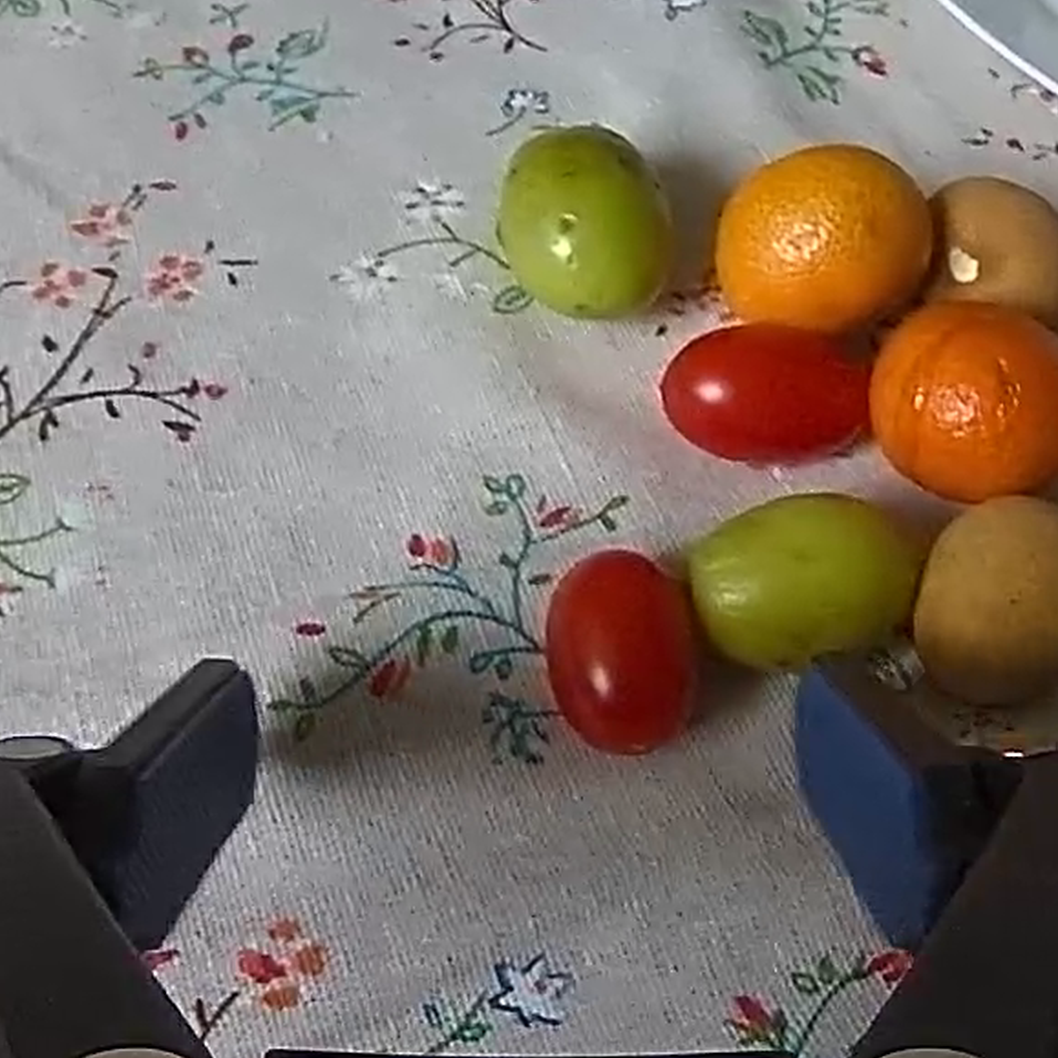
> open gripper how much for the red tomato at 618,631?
around 1.9 cm
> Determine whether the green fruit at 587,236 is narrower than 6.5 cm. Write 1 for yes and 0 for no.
1
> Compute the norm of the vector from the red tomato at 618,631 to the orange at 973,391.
around 6.0 cm
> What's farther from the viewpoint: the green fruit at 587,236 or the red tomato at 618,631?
the green fruit
